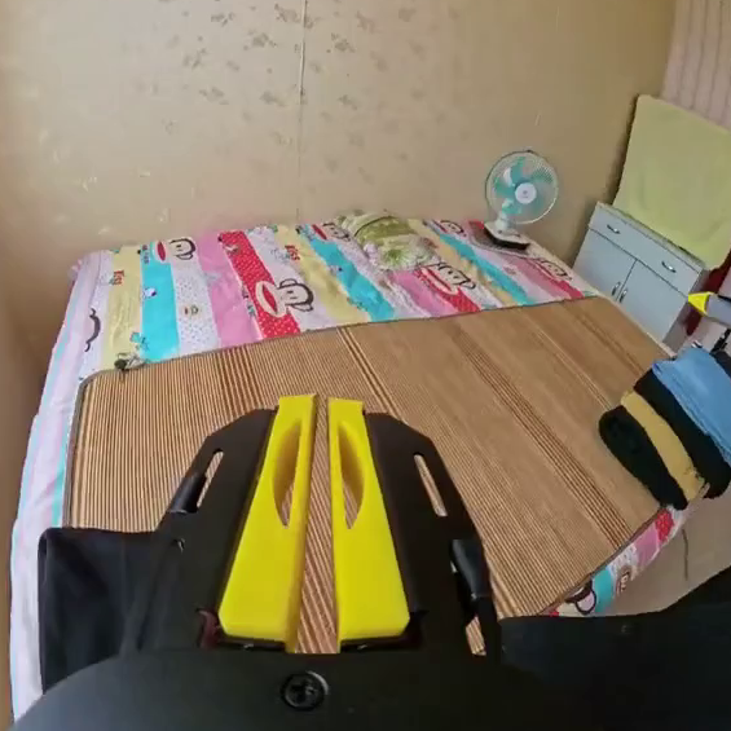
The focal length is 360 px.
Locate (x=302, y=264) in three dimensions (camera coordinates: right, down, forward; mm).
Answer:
(-228, -377, 1309)

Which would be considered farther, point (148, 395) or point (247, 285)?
point (247, 285)

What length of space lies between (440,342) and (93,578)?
103.1cm

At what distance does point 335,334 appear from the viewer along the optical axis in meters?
1.022

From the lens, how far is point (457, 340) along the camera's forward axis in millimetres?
1131

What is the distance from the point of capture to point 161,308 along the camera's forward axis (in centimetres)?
99.1

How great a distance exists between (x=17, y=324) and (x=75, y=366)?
929 mm

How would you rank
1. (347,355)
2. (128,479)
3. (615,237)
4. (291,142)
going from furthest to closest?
(615,237)
(291,142)
(347,355)
(128,479)

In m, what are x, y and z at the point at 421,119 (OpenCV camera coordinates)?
(0.288, -1.169, 1.525)

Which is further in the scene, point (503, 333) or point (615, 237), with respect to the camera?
point (615, 237)

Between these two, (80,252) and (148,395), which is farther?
(80,252)

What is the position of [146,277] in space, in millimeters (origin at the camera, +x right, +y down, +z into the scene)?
(-753, -327, 1110)

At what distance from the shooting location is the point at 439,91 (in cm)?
145.7

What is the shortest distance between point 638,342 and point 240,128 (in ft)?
6.222

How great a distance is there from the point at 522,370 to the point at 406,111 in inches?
50.12

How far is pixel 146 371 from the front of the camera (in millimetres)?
785

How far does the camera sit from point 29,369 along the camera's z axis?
48.18 inches

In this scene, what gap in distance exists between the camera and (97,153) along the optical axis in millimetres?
997

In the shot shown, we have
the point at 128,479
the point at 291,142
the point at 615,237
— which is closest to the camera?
the point at 128,479

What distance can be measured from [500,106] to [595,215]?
1.388m

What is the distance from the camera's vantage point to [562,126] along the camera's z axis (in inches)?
73.99

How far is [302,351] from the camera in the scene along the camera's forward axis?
94.3 centimetres

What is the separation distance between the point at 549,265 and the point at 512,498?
4.934 feet
